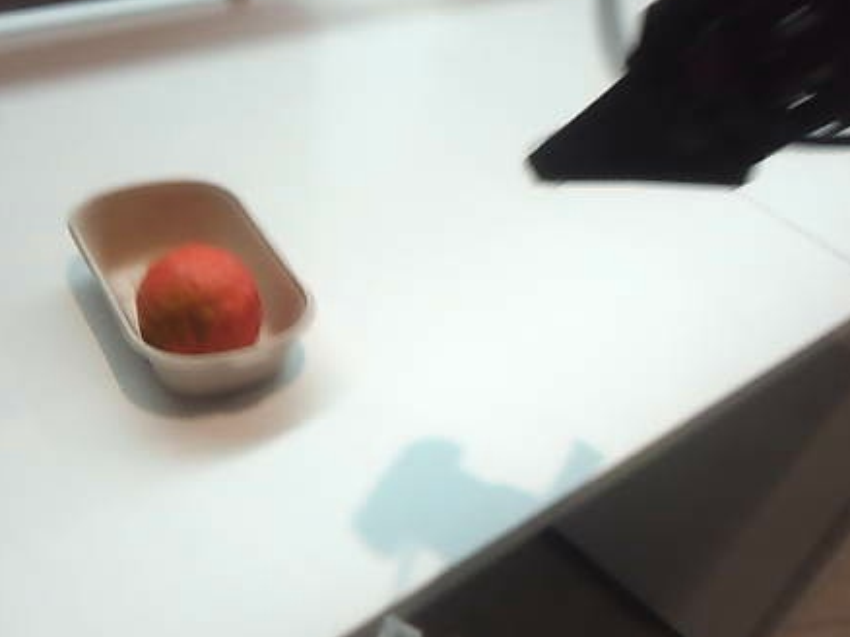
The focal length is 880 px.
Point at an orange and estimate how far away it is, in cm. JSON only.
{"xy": [198, 298], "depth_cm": 50.0}
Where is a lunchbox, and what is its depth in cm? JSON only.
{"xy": [99, 228], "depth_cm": 58.6}
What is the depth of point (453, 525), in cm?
49.2
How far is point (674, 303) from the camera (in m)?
0.669
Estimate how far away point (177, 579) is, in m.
0.445
